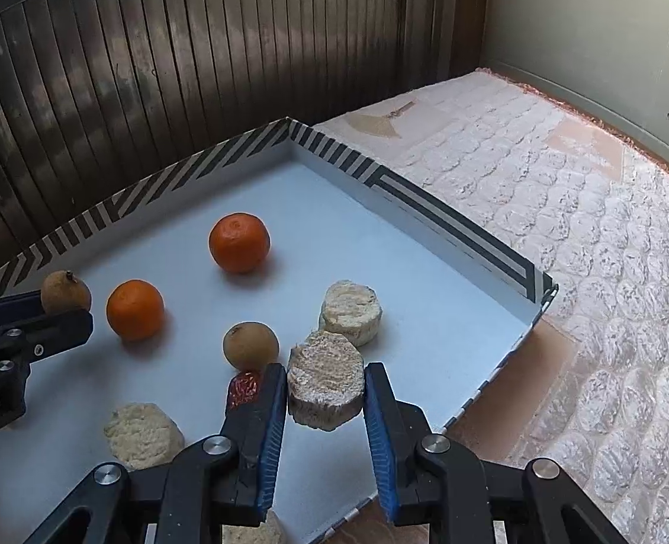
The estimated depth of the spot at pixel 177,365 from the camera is 6.5 in.
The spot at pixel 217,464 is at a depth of 2.7 in.
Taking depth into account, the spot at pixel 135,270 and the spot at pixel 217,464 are 6.9 in apart.
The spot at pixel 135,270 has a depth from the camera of 8.1 in.
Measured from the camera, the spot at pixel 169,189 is 8.9 in away.
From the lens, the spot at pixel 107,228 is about 8.2 in away.
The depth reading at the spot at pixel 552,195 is 10.6 in.
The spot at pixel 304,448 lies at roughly 5.5 in from the camera.
